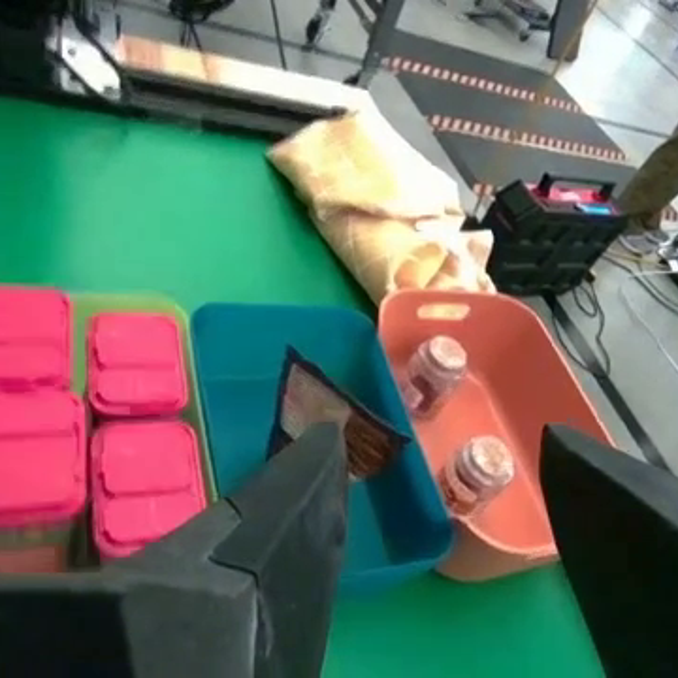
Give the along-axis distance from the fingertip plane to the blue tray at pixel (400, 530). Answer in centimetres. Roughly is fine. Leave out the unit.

22

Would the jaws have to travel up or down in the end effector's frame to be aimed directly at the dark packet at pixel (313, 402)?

down

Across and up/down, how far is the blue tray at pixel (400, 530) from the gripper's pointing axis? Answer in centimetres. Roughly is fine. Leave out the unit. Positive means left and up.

+1, -19

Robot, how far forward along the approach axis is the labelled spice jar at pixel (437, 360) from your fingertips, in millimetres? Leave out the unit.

315

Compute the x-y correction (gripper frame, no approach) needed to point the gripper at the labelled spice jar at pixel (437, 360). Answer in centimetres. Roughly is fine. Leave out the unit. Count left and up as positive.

-2, -11

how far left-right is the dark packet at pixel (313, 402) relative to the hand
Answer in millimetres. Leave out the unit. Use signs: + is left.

+55

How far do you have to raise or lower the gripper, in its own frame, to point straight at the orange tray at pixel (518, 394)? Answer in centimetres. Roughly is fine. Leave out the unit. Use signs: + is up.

-16

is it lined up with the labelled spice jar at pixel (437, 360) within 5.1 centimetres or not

No.

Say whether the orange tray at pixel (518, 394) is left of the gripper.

No.

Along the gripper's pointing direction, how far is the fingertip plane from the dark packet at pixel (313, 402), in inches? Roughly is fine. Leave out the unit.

8

